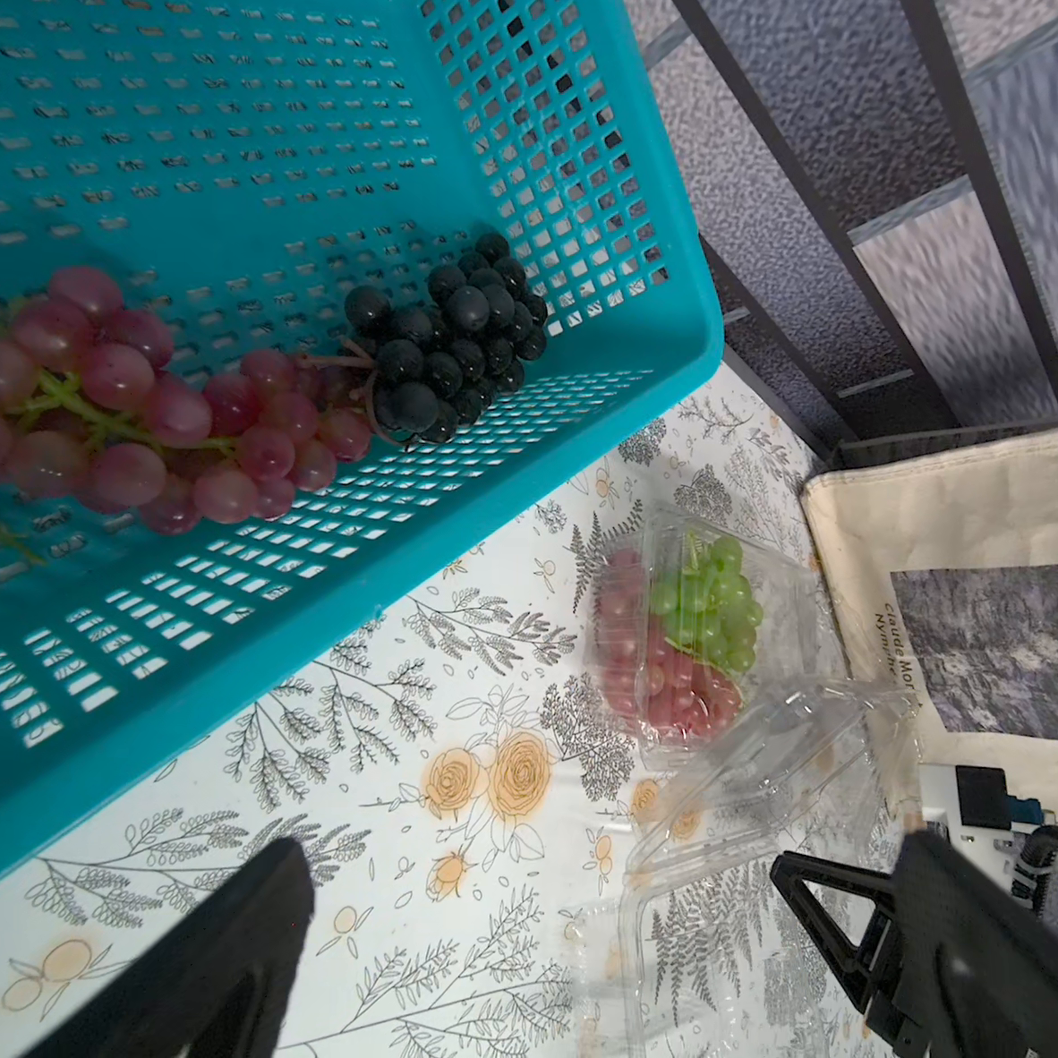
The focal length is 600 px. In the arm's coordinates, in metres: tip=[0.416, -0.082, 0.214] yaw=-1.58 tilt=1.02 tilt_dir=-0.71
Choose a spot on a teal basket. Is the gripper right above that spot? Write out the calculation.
Teal basket: at (260, 146)
Where the gripper would land: (222, 756)
Offset right in the picture: about -0.018 m, after correcting for the viewing angle (in raw pixels, the point is right of the landing spot)
Offset up in the picture: about 0.232 m
Picture right, in the arm's axes = (cos(yaw), sin(yaw)) = (cos(-1.58), sin(-1.58)) = (-0.009, -1.000)
Picture up, in the arm's axes = (-sin(yaw), cos(yaw)) = (1.000, -0.009)
Move = offset right * picture right + offset up * picture up = -0.018 * (-0.009, -1.000) + 0.232 * (1.000, -0.009) = (0.232, 0.016) m
New position = tip + move = (0.416, -0.082) + (0.232, 0.016) = (0.648, -0.066) m
Length of the move = sqrt(0.232^2 + 0.016^2) = 0.233 m
Lined up (within 0.02 m)? 0.233 >= 0.02, so no
